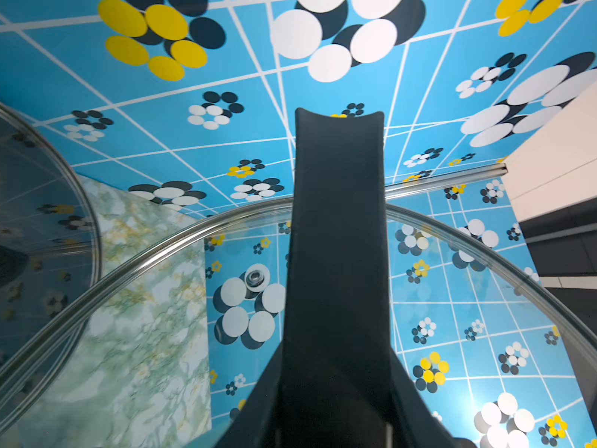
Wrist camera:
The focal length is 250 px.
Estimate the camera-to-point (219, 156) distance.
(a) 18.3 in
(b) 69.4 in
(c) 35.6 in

a

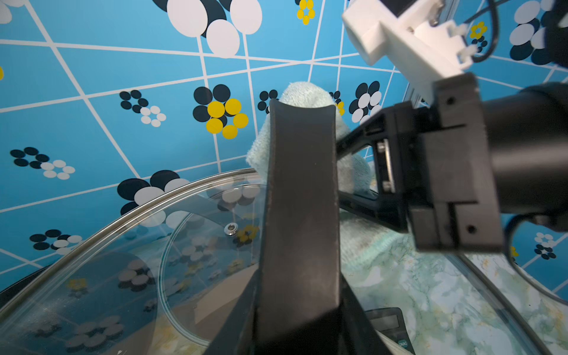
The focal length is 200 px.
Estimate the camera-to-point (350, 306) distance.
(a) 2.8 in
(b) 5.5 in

a

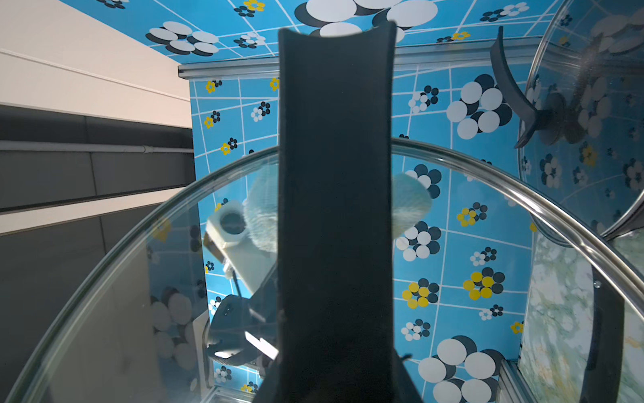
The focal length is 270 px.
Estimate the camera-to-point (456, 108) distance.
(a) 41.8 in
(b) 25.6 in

b

